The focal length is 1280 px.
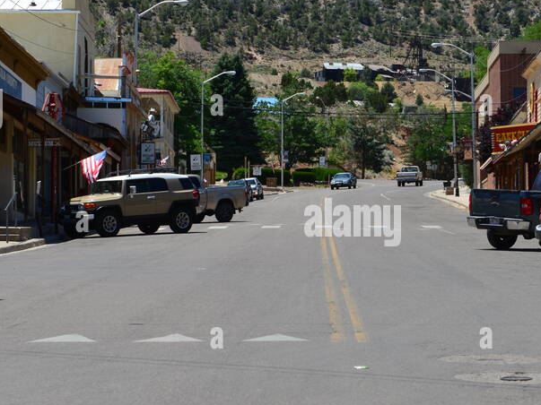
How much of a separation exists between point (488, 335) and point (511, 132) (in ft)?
207

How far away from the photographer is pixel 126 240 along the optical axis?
127 feet

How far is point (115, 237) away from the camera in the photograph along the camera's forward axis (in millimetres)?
41461

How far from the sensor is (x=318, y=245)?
108 ft

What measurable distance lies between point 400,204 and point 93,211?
1184 inches

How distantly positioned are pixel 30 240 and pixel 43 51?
97.0 feet

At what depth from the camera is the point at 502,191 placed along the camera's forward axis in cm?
3137

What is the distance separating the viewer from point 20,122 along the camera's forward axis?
48.2 meters

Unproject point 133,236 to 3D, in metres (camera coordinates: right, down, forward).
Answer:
(-4.43, 1.13, 41.68)

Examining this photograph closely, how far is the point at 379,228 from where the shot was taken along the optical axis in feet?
147

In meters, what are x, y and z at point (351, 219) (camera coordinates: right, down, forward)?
(3.35, 0.73, 52.89)

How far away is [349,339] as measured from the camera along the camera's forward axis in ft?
45.3

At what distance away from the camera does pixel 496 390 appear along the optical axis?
10148mm

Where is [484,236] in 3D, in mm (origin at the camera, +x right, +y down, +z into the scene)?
(6676, 1042, 39461)

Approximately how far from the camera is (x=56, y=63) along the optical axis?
66.1 meters
